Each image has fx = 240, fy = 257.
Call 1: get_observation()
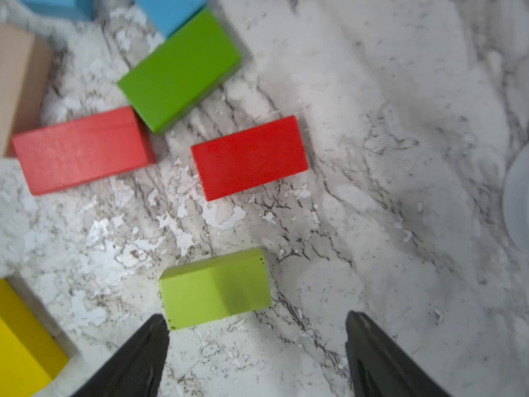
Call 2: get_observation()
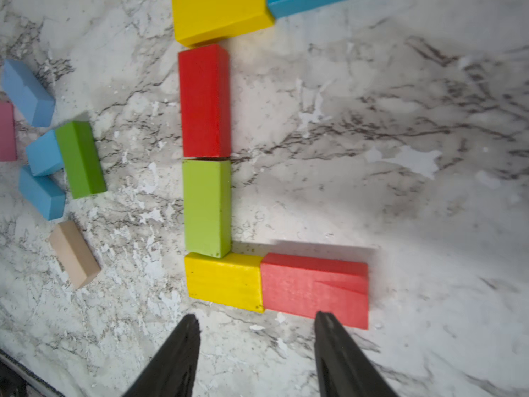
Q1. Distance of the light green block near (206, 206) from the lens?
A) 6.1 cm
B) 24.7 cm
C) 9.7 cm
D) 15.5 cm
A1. D

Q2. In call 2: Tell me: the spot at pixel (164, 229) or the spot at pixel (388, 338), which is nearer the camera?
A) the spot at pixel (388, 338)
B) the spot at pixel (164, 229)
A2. A

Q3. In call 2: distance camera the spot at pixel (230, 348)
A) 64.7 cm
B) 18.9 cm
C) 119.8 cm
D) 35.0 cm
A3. B

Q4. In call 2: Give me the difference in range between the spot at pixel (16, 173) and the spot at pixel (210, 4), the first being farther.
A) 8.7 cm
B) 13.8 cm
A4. B

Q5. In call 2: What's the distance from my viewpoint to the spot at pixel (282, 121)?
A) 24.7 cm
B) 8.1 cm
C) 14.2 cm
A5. C

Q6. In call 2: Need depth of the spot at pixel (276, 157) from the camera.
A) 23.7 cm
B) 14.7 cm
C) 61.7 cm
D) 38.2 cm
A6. B

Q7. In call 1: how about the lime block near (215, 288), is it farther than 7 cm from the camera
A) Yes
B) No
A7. A

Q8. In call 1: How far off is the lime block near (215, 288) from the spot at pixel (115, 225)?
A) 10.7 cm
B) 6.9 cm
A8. B

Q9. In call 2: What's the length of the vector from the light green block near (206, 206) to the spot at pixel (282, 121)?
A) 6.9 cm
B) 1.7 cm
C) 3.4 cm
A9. A

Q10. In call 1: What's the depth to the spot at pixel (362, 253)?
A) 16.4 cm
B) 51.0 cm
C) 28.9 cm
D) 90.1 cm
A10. A

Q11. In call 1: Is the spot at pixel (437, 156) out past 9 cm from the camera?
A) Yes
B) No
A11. A

